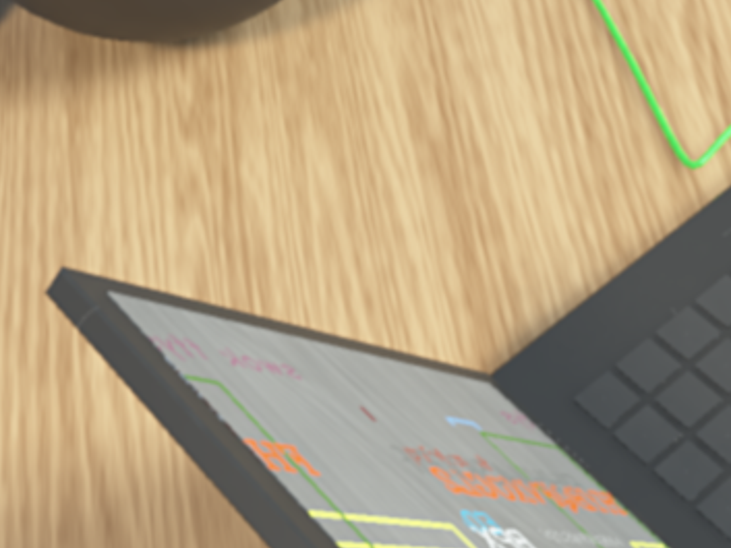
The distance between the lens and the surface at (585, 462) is 52.2 centimeters.
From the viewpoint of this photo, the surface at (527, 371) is 54.8 centimeters away.
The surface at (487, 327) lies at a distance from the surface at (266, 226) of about 10.2 centimeters.
